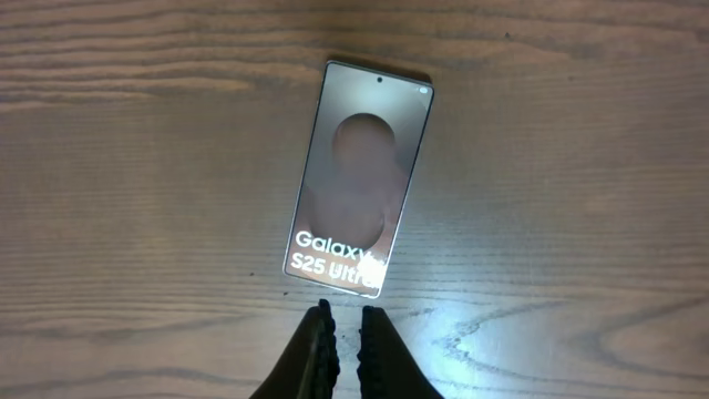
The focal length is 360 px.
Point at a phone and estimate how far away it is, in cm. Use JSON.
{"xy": [374, 103], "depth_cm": 24.9}
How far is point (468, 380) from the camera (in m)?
0.30
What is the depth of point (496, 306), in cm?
28.8
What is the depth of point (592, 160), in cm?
25.8
